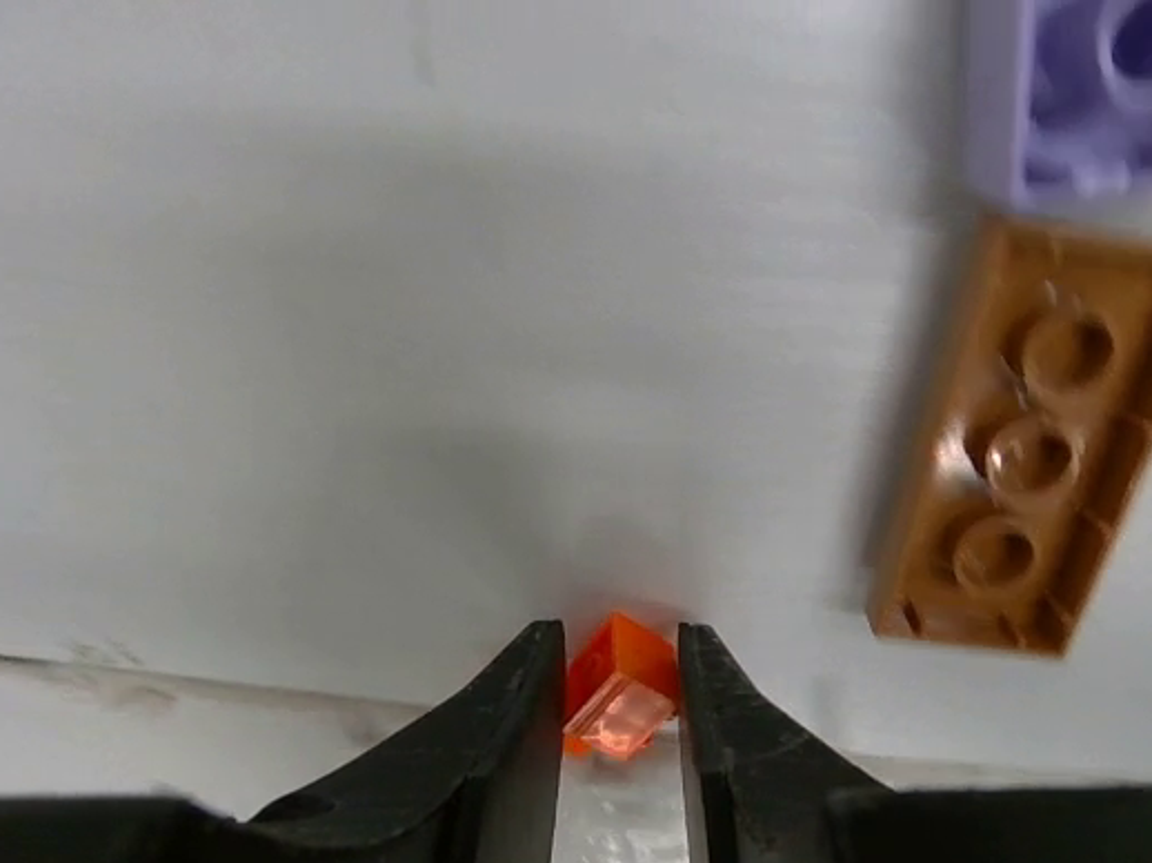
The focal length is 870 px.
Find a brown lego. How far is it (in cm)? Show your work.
Position in the image: (1081, 328)
Opposite edges: (979, 646), (1112, 238)
Size in pixels = sqrt((1112 - 979)^2 + (646 - 238)^2) = 429 px
Actual size: about 6.3 cm
Distance from the camera = focal length * actual size / size in pixels = 870 * 6.3 / 429 = 12.8 cm
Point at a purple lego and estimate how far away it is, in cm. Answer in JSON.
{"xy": [1101, 98], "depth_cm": 9.6}
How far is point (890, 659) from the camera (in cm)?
15.6
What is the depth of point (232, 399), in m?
0.135
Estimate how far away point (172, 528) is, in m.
0.145
